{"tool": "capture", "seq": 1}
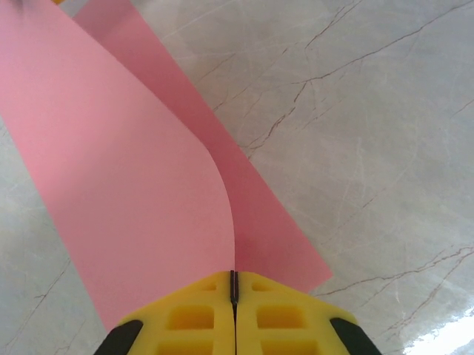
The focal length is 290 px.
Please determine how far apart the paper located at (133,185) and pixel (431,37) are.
139mm.

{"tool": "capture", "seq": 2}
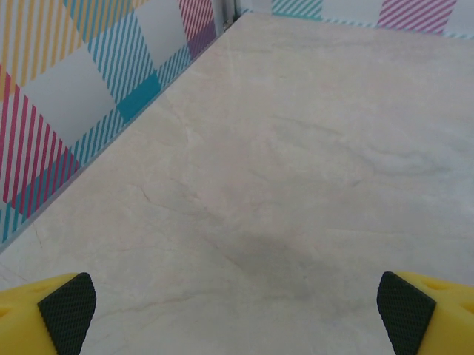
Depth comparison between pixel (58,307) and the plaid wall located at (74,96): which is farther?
The plaid wall located at (74,96).

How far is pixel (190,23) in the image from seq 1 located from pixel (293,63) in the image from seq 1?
56mm.

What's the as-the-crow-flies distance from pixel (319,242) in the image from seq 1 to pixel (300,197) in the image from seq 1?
19mm.

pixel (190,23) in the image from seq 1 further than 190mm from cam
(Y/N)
N.

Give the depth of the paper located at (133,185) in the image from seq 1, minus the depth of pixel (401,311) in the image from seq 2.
59mm.

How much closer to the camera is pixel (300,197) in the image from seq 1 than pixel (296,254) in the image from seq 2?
109mm.

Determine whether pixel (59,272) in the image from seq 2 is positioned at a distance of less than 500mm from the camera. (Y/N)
Y.

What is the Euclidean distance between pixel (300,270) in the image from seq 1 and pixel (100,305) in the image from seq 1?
99mm.

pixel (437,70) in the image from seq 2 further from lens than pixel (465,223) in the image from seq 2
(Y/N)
Y.

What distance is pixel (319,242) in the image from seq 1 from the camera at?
114mm.

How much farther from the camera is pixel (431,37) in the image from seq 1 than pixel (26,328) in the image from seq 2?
44mm.

